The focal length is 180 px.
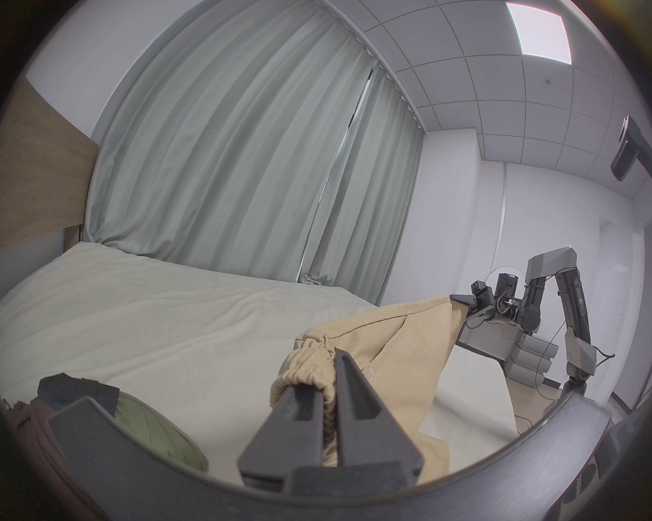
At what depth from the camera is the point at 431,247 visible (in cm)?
198.1

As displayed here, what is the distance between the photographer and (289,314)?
2.418ft

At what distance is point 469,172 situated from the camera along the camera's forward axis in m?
1.737

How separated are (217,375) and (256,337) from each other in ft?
0.639

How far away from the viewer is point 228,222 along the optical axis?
3.167 feet

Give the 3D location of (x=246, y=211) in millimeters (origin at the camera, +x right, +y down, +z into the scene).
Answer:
(-484, -305, 1002)

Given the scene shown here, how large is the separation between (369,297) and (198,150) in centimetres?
207.6

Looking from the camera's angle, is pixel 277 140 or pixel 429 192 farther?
pixel 429 192

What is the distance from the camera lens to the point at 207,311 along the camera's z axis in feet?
1.657

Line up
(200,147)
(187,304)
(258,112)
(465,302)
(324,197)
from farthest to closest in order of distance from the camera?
(324,197)
(258,112)
(200,147)
(187,304)
(465,302)

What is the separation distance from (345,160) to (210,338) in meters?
1.490

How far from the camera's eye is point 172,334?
32.9 cm

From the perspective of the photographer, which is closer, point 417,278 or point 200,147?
point 200,147

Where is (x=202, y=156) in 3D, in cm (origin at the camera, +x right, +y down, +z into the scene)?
(-66.0, -56.1, 73.9)

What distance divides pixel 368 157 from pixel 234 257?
56.09 inches

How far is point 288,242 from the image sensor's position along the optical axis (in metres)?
1.266

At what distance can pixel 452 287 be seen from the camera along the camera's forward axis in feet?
6.097

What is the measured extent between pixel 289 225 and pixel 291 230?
44mm

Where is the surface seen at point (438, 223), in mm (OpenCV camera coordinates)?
(1420, -472, 1957)

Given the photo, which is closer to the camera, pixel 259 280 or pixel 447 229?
pixel 259 280

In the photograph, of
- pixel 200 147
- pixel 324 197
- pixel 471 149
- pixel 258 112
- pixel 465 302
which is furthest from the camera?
pixel 471 149

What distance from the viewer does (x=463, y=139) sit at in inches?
69.90

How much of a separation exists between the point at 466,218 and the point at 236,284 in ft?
8.017
